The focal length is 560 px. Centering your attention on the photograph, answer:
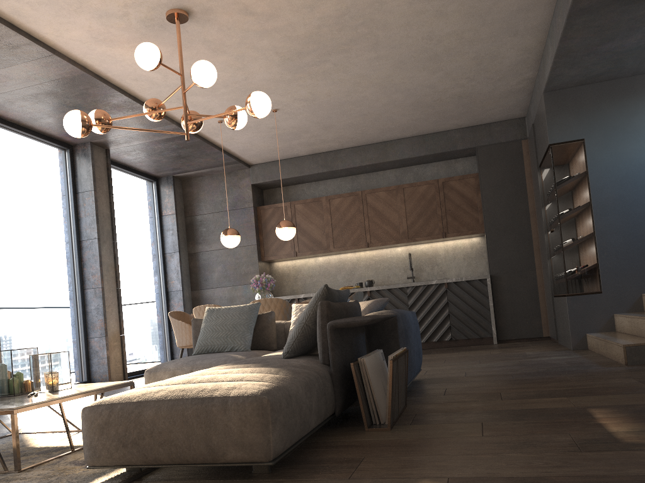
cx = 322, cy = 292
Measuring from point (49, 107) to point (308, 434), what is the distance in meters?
4.94

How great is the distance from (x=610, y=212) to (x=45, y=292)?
6170mm

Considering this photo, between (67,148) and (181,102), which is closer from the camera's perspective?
(181,102)

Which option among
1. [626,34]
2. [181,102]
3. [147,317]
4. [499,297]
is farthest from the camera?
[147,317]

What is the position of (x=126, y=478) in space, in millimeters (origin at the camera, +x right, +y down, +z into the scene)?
(-807, 768, 2295)

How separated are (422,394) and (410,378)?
0.18 meters

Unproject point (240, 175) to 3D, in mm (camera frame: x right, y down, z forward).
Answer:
(-1288, -1831, 8717)

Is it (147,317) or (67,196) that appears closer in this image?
(67,196)

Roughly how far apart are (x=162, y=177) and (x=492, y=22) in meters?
5.53

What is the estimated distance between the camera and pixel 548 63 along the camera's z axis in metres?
5.40

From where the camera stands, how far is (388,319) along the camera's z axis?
3718 millimetres

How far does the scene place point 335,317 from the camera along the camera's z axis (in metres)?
3.06

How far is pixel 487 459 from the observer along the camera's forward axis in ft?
6.98

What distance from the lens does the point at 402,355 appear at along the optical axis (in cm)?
314

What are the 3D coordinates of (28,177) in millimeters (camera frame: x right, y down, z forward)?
(-3276, -1281, 6201)

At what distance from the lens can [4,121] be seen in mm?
5904

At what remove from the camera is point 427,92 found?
642 cm

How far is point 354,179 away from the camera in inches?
343

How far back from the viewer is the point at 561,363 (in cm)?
484

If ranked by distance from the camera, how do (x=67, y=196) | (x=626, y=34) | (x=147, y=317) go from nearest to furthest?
(x=626, y=34) → (x=67, y=196) → (x=147, y=317)

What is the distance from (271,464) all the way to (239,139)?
6.07 meters

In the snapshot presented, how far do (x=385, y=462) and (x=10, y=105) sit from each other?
17.8 feet
